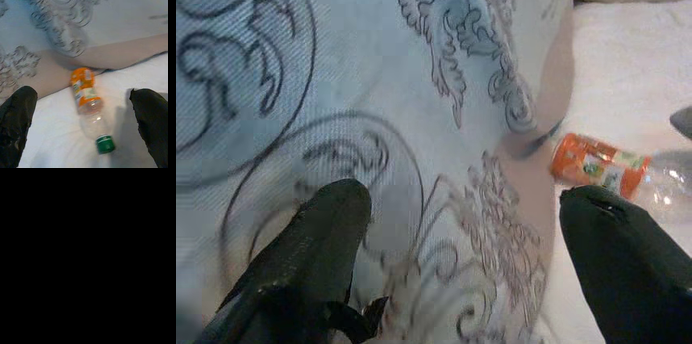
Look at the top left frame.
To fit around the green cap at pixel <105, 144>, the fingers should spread 3.0 cm.
